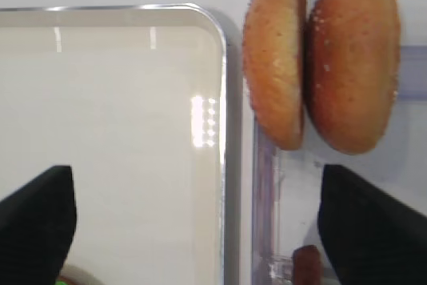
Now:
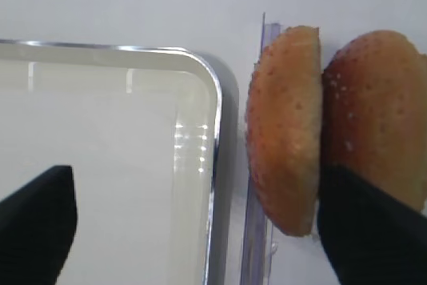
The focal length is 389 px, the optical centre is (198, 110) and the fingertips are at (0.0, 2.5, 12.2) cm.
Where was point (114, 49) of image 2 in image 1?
[131, 8]
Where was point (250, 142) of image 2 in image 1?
[245, 71]
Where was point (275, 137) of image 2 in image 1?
[262, 61]
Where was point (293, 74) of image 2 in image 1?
[274, 8]
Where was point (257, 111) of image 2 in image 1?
[247, 43]
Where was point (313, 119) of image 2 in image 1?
[291, 43]
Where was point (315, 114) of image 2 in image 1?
[293, 39]
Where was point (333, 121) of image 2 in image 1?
[314, 50]
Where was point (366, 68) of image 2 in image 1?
[339, 0]
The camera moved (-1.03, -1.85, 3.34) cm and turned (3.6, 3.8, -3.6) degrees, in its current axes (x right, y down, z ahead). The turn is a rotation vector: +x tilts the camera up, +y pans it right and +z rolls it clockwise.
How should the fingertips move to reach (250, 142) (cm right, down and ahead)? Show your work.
Match in image 1: (245, 71)
Lens distortion: small
Without the rotation = (245, 71) rotated by (-3.6, -3.8, 3.6) degrees = (220, 98)
Shift in y = 98 - 142 = -44 px
Pixels from centre = 98 - 110 = -12 px
Depth = (focal length * move down - pixels from centre * move ahead) / shift = (389 * (-1.85) - (-12) * 3.34) / (-44) = (-719.65 - (-40.08)) / (-44) = -679.57 / (-44) = 15.4 cm
Right of the camera = (x - centre x) * depth / focal length = (250 - 198) * 15.4 / 389 = 2.1 cm
Down from the camera = (y - centre y) * depth / focal length = (142 - 110) * 15.4 / 389 = 1.3 cm
From the fingertips = (right, down, depth) - fingertips = (2.1, 1.3, 15.4) - (0.0, 2.5, 12.2) = (2.1, -1.2, 3.2) cm
If I closed now, would that point be between the fingertips? no
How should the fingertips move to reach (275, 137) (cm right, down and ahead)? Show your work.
Match in image 1: (262, 61)
Lens distortion: small
Without the rotation = (262, 61) rotated by (-3.6, -3.8, 3.6) degrees = (238, 89)
Shift in y = 89 - 137 = -48 px
Pixels from centre = 89 - 110 = -21 px
Depth = (focal length * move down - pixels from centre * move ahead) / shift = (389 * (-1.85) - (-21) * 3.34) / (-48) = (-719.65 - (-70.14)) / (-48) = -649.51 / (-48) = 13.5 cm
Right of the camera = (x - centre x) * depth / focal length = (275 - 198) * 13.5 / 389 = 2.7 cm
Down from the camera = (y - centre y) * depth / focal length = (137 - 110) * 13.5 / 389 = 0.9 cm
From the fingertips = (right, down, depth) - fingertips = (2.7, 0.9, 13.5) - (0.0, 2.5, 12.2) = (2.7, -1.6, 1.3) cm
If I closed now, would that point be between the fingertips? no
